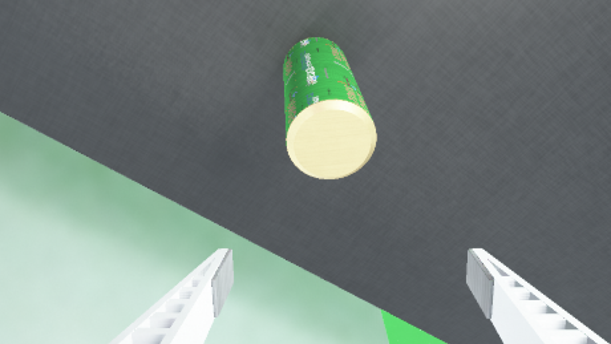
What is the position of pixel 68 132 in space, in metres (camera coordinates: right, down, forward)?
(-0.205, -0.035, 0.384)

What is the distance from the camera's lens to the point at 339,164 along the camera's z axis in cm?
25.9

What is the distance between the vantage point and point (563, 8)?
34.8 centimetres

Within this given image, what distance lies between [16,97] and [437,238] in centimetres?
42.0

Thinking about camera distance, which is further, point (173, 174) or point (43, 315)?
point (43, 315)

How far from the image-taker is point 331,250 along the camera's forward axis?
0.477 metres

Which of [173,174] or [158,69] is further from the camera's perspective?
[173,174]

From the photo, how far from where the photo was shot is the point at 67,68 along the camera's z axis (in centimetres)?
35.4

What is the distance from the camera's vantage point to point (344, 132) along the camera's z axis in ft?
0.812

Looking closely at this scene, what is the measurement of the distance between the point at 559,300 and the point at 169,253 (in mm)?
639

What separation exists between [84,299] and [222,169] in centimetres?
39.8

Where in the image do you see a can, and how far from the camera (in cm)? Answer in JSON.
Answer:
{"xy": [324, 112], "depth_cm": 24.0}

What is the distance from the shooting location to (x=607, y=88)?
0.390m

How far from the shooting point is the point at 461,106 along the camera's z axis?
1.286 feet

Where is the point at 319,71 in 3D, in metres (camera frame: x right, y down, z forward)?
(0.009, -0.066, 0.280)

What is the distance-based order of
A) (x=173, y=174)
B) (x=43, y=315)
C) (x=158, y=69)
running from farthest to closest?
(x=43, y=315) → (x=173, y=174) → (x=158, y=69)

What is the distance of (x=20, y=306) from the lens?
60.2 cm

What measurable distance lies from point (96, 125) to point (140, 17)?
10.6cm
